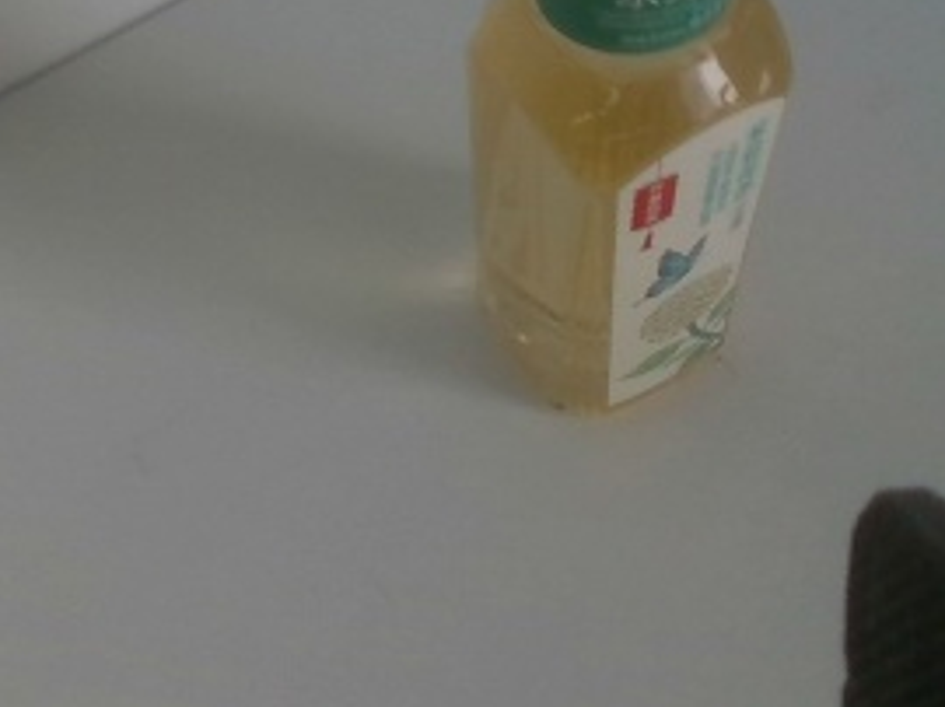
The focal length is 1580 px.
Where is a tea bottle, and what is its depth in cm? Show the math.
Position in the image: (635, 71)
Endpoints: (470, 59), (789, 59)
Apparent span = 789 - 470 = 319 px
Actual span ≈ 6.9 cm
Depth = focal length × actual span / apparent span = 1580 × 6.9 / 319 = 34.2 cm
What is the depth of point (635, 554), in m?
0.42
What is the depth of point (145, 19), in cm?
54.8
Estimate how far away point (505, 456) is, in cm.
44.0
